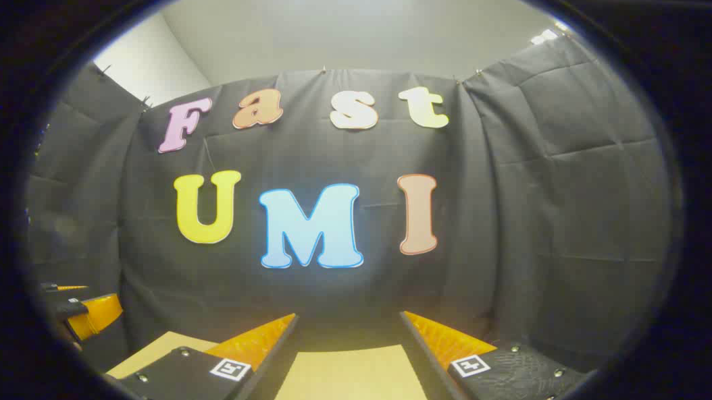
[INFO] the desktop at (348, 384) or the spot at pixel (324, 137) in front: the desktop at (348, 384)
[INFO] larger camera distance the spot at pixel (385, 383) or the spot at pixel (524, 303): the spot at pixel (524, 303)
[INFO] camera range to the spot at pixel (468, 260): 67.7 cm
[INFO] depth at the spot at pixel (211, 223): 62.2 cm
